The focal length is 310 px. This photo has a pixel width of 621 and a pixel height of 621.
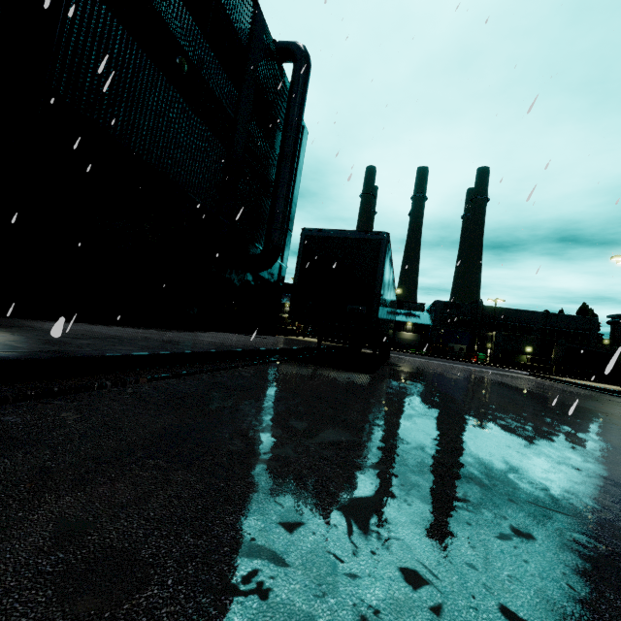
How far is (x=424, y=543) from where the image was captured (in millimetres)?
1470

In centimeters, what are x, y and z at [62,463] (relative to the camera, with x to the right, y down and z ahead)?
(-135, 83, 169)

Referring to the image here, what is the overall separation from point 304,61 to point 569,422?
1923cm

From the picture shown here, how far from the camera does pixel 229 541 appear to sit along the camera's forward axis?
129 centimetres

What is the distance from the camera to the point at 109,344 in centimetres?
467

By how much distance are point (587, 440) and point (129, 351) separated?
21.1 feet

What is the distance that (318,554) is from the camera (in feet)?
4.24

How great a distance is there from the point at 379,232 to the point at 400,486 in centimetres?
782

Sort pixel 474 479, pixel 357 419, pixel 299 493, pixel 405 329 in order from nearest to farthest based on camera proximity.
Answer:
pixel 299 493 < pixel 474 479 < pixel 357 419 < pixel 405 329

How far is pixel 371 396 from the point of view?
5207 millimetres

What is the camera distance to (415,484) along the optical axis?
209 cm

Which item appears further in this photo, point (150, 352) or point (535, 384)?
point (535, 384)

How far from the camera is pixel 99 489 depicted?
1.51m

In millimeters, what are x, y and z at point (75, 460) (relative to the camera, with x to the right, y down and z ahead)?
(-1320, 841, 1742)

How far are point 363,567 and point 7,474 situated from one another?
1.73m

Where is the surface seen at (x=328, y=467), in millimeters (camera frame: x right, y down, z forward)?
(125, 1090, 2160)

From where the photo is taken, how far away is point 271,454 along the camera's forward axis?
2.22m

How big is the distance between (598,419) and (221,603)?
8545 millimetres

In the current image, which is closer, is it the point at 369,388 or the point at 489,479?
the point at 489,479

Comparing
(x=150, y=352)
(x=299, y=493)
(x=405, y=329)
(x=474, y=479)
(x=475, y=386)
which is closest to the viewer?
(x=299, y=493)

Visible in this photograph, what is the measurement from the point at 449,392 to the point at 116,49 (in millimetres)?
12201

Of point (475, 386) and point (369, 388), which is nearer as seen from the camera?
point (369, 388)

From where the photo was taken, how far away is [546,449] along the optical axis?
3504mm
